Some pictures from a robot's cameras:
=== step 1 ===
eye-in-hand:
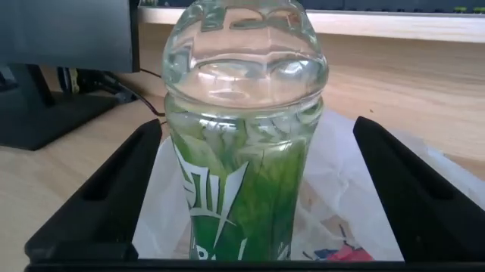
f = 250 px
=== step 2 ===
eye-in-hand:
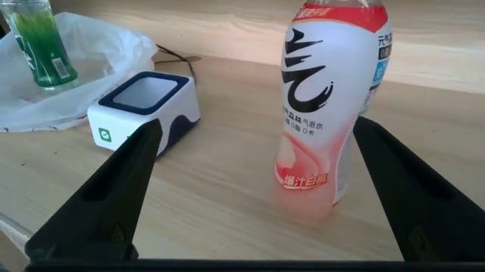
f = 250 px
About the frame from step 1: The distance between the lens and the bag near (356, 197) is 0.230 m.
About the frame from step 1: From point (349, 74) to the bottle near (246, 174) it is 0.329 m.
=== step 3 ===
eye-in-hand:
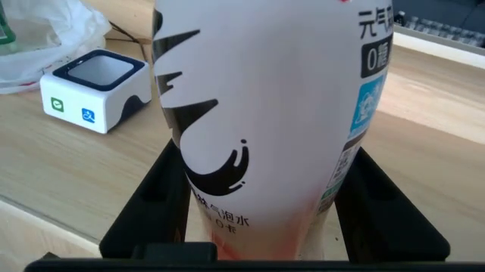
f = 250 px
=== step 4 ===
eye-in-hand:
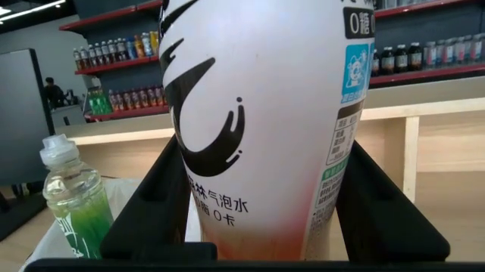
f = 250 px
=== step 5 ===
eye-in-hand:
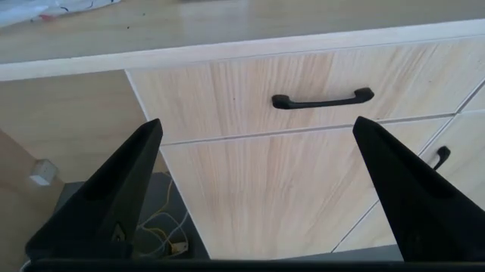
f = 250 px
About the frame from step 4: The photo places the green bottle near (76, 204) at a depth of 0.330 m.
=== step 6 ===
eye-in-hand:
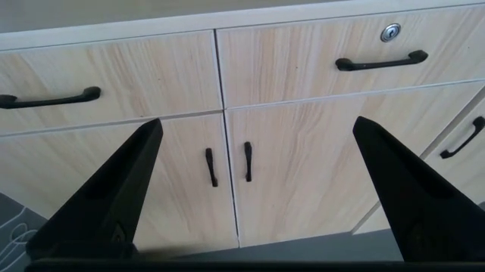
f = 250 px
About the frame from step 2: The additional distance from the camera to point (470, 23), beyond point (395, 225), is 0.313 m.
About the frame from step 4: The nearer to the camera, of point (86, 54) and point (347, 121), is point (347, 121).
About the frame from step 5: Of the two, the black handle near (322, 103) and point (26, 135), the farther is point (26, 135).
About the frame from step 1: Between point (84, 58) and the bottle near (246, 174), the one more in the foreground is the bottle near (246, 174).
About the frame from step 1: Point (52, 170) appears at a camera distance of 0.326 m.
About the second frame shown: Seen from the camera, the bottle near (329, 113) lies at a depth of 0.162 m.
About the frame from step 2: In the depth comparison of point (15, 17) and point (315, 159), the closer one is point (315, 159).
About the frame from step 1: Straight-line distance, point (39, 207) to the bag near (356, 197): 0.326 m.
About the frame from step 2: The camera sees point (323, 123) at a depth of 0.168 m.
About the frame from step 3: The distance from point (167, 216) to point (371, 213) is 0.062 m.
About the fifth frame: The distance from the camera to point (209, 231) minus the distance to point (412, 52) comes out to 0.359 m.
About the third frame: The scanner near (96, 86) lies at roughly 0.323 m from the camera.
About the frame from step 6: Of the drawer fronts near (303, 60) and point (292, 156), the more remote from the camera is point (292, 156).
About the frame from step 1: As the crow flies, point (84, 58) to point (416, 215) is 0.427 m.
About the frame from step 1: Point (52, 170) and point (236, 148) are 0.346 m apart.
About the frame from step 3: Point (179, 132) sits 0.078 m from the camera.
